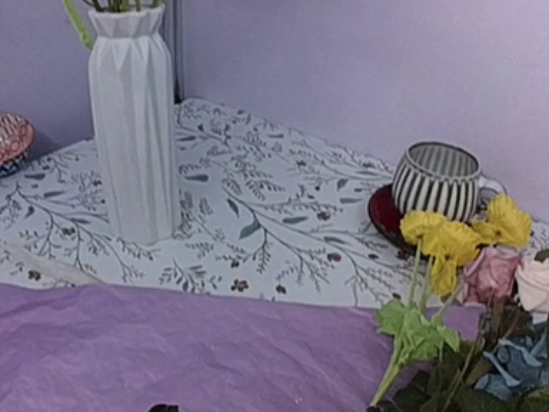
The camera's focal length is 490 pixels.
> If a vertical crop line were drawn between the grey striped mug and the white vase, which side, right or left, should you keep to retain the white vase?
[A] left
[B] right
[A]
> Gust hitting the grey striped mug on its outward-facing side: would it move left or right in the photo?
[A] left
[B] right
[A]
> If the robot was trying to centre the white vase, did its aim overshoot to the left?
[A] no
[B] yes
[A]
